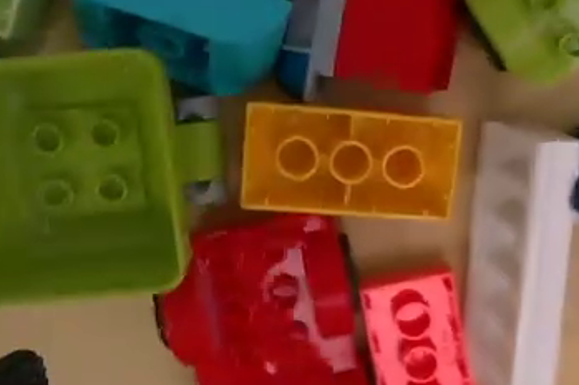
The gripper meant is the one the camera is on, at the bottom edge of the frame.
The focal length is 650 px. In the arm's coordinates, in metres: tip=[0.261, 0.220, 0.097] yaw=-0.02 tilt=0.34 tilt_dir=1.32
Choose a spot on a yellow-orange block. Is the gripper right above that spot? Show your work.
Yellow-orange block: at (349, 160)
Spot straight below the gripper: (335, 223)
Offset right in the picture ≈ 0.005 m
Offset up in the picture ≈ 0.018 m
Picture right, in the arm's axes = (cos(yaw), sin(yaw)) = (cos(-0.02), sin(-0.02)) = (1.000, -0.020)
Picture up, in the arm's axes = (-sin(yaw), cos(yaw)) = (0.020, 1.000)
Move = offset right × picture right + offset up × picture up = 0.005 × (1.000, -0.020) + 0.018 × (0.020, 1.000) = (0.005, 0.018) m
Target = tip + move = (0.261, 0.220) + (0.005, 0.018) = (0.266, 0.238) m
Length of the move = √(0.005² + 0.018²) = 0.019 m
Lined up (within 0.02 m)? 0.019 < 0.02, so yes
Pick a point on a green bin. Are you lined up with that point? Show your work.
Green bin: at (50, 176)
Spot straight below the gripper: (335, 223)
Offset right in the picture ≈ -0.079 m
Offset up in the picture ≈ 0.016 m
Picture right, in the arm's axes = (cos(yaw), sin(yaw)) = (cos(-0.02), sin(-0.02)) = (1.000, -0.020)
Picture up, in the arm's axes = (-sin(yaw), cos(yaw)) = (0.020, 1.000)
Move = offset right × picture right + offset up × picture up = -0.079 × (1.000, -0.020) + 0.016 × (0.020, 1.000) = (-0.079, 0.018) m
Target = tip + move = (0.261, 0.220) + (-0.079, 0.018) = (0.182, 0.238) m
Length of the move = √((-0.079)² + 0.018²) = 0.081 m
Lined up (within 0.02 m)? 0.081 ≥ 0.02, so no
